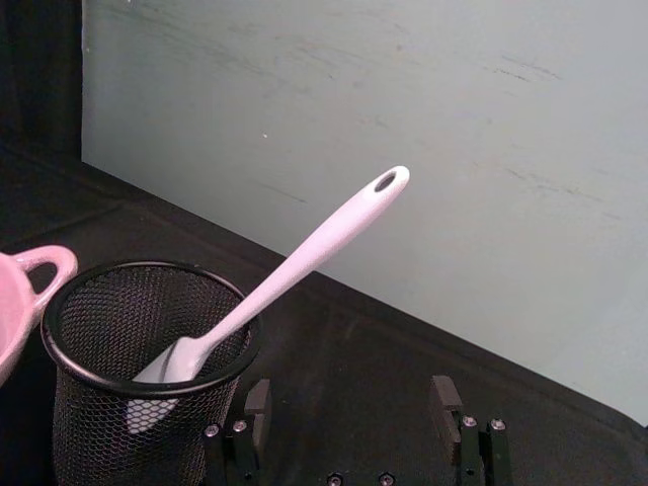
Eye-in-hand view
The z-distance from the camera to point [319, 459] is 26.1 cm.
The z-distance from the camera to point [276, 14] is 65.3 cm.
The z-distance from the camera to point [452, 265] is 71.6 cm.
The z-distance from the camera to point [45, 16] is 71.0 cm.
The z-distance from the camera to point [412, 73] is 62.3 cm.
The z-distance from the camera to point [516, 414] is 34.7 cm.
